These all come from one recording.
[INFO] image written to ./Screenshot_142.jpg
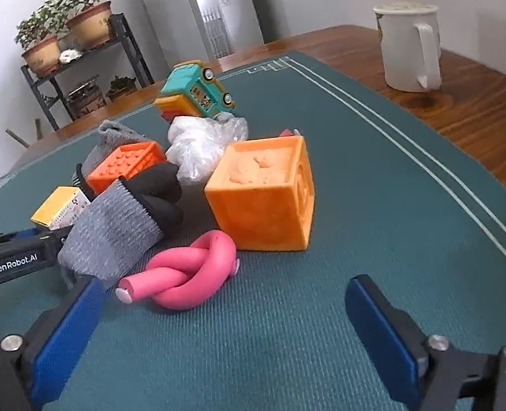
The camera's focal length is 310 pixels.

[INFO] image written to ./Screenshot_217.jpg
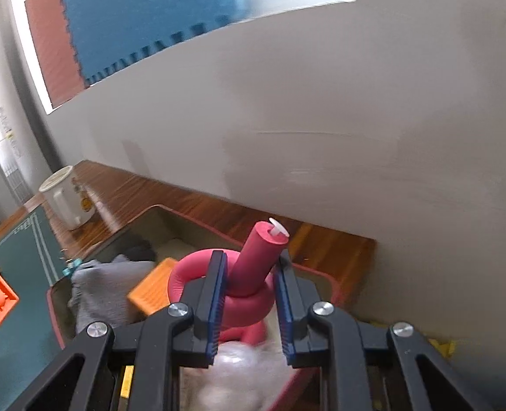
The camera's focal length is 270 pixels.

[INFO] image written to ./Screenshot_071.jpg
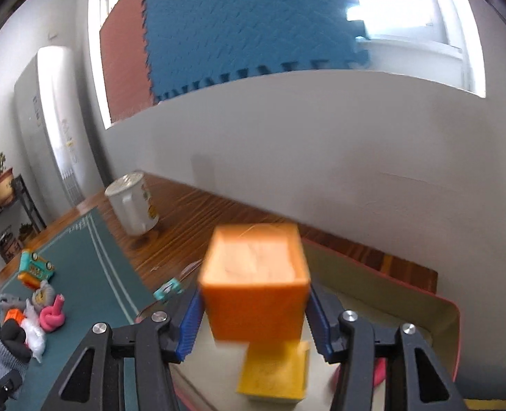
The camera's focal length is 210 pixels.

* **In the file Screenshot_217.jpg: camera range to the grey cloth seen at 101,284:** 18.7 cm
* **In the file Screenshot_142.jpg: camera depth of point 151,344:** 16.5 cm
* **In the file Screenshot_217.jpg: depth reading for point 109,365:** 6.3 cm
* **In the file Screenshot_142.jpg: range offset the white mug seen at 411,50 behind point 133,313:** 9.3 cm
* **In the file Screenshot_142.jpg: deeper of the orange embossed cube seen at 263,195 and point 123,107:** point 123,107
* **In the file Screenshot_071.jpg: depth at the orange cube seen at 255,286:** 8.5 cm
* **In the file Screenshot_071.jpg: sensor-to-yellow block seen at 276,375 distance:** 10.1 cm
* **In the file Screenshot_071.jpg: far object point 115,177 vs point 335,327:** point 115,177
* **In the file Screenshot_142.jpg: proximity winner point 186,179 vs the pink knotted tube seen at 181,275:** the pink knotted tube seen at 181,275
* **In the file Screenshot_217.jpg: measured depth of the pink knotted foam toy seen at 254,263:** 10.6 cm
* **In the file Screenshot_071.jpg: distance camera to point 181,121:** 42.1 cm
